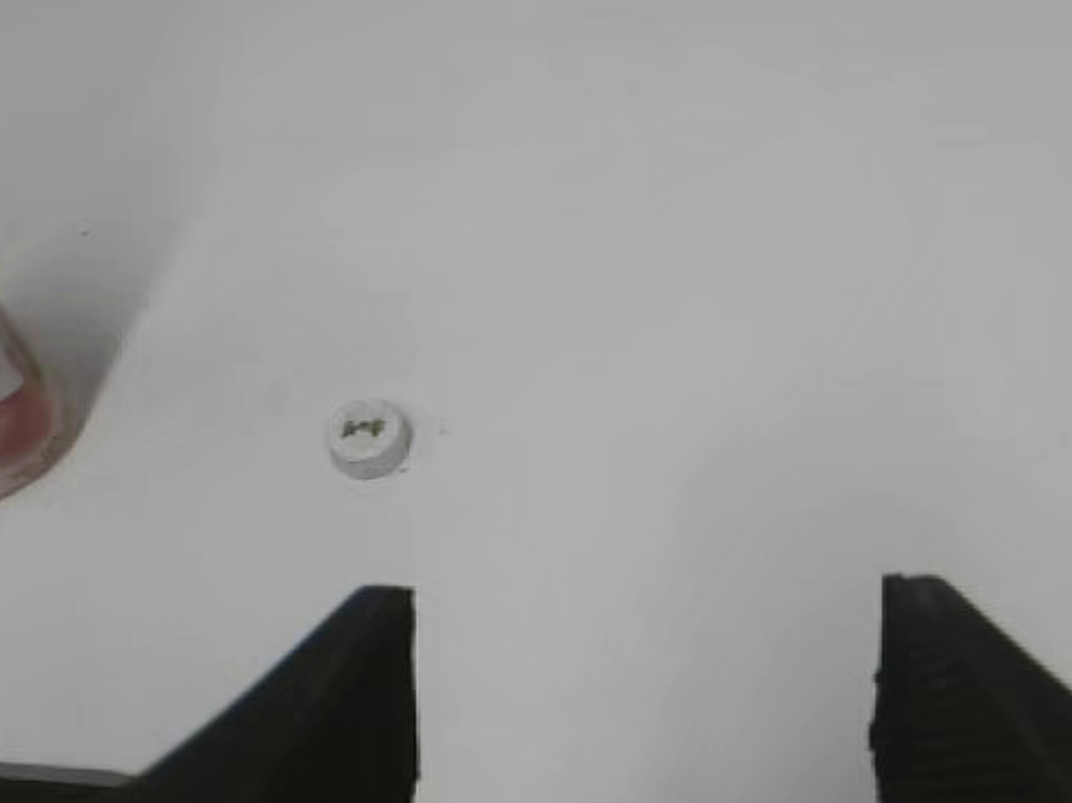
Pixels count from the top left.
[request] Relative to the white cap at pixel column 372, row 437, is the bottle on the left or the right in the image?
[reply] left
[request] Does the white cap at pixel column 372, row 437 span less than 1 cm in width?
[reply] no
